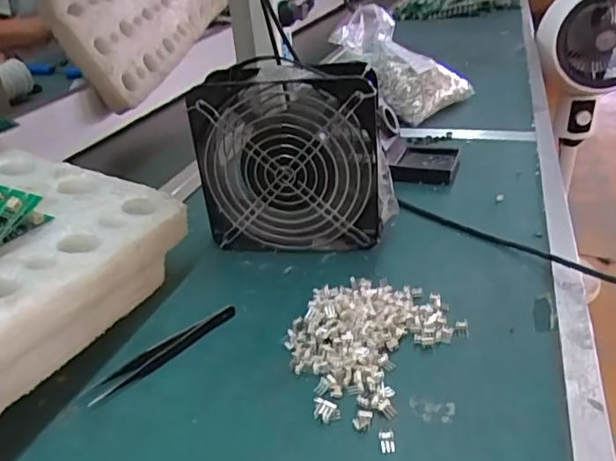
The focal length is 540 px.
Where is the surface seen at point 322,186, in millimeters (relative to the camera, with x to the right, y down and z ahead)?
(12, -36, 441)

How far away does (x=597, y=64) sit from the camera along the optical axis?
128.6cm

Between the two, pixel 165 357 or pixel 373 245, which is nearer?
pixel 165 357

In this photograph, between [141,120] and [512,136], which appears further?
[141,120]

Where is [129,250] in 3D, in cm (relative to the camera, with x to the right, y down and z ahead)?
(-12.3, 1.4, 37.2)

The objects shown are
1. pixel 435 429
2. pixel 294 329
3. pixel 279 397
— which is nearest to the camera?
pixel 435 429

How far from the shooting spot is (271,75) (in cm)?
41.5

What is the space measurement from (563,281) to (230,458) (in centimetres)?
27.0

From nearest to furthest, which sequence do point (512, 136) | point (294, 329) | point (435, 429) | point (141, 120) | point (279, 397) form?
point (435, 429) < point (279, 397) < point (294, 329) < point (512, 136) < point (141, 120)

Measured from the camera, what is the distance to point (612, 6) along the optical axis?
129.2 centimetres

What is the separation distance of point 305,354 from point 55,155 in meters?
0.51

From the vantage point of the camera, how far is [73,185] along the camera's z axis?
0.44 metres

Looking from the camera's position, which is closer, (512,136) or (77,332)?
(77,332)

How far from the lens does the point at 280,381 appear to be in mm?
343

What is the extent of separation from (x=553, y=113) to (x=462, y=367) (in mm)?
1260

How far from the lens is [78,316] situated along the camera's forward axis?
34.7 centimetres

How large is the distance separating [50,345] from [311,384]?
16.2cm

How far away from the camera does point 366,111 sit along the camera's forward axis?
412mm

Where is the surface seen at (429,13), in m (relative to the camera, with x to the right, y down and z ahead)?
(0.364, -0.652, 1.623)

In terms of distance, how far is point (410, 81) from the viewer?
2.462ft

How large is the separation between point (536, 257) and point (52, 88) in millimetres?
1139

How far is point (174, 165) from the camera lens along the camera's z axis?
824 millimetres

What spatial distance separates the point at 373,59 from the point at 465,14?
3.277 feet
